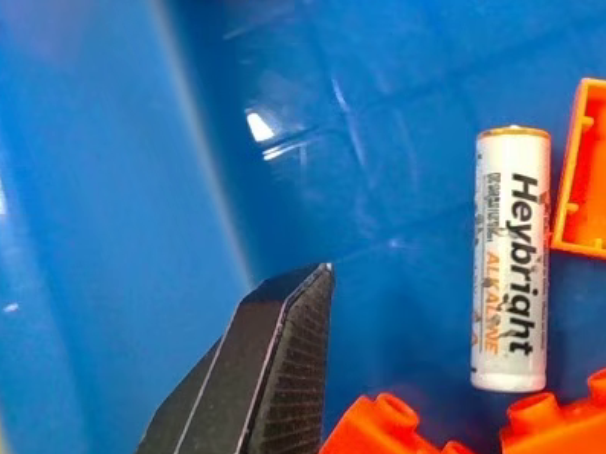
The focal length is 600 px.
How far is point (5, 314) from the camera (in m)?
0.073
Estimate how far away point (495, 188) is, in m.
0.116
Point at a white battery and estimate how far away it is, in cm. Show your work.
Position in the image: (509, 353)
Edge pixels: (508, 392), (513, 126)
Span in the image = √((513 − 508)² + (392 − 126)²) = 266 px
Actual span ≈ 5.0 cm
Distance from the camera = focal length × actual span / span in the image = 600 × 5.0 / 266 = 11.3 cm
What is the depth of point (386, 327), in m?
0.129
